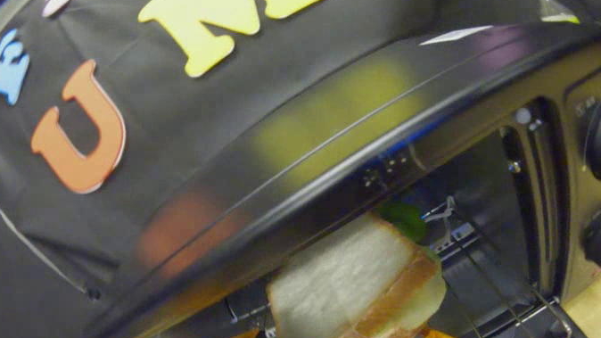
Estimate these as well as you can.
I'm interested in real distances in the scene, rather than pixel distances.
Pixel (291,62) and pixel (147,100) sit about 0.290 m from each other.
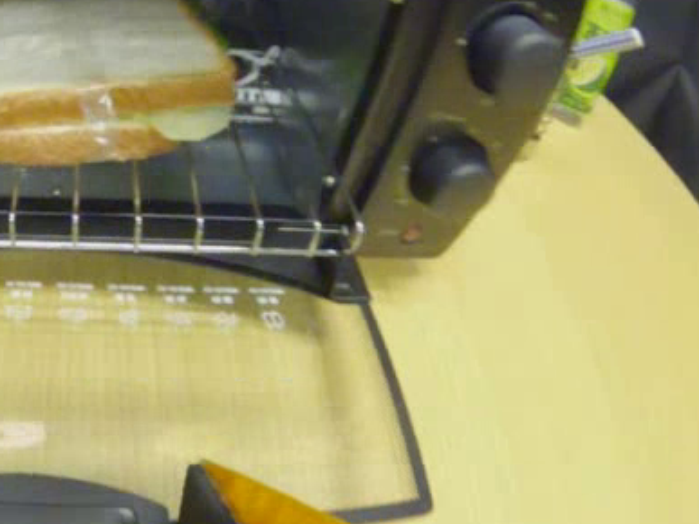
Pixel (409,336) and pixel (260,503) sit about 0.185 m from each other.
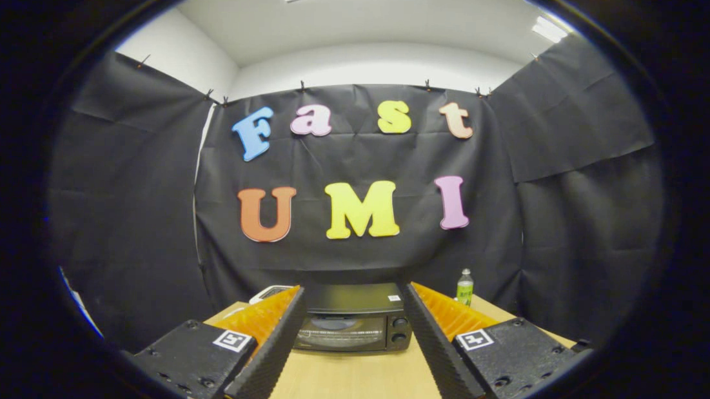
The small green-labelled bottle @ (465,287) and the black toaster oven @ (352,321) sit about 0.441 m from each other.
